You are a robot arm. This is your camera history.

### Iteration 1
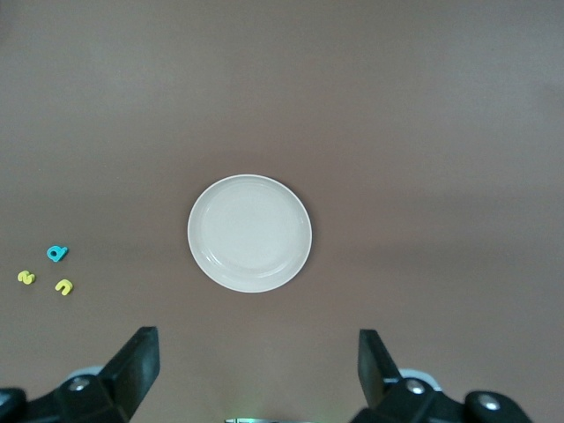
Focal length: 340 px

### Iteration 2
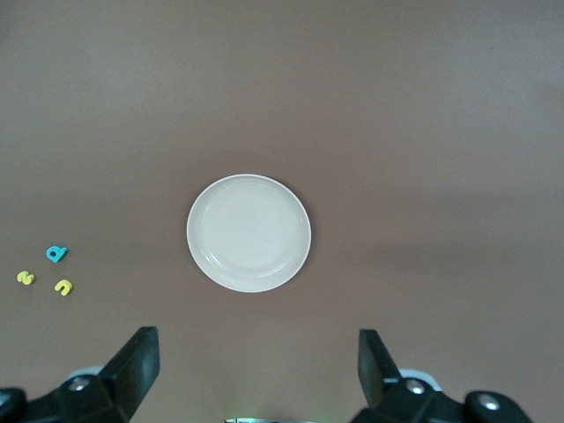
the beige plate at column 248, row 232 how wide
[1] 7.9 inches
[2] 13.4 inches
1
